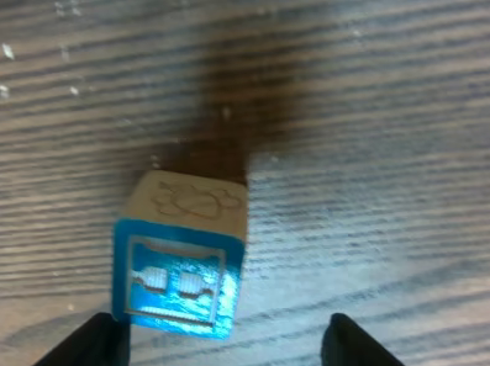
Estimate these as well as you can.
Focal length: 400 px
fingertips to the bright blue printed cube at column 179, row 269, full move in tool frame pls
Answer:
0.006m to the left, 0.019m up, 0.001m forward.
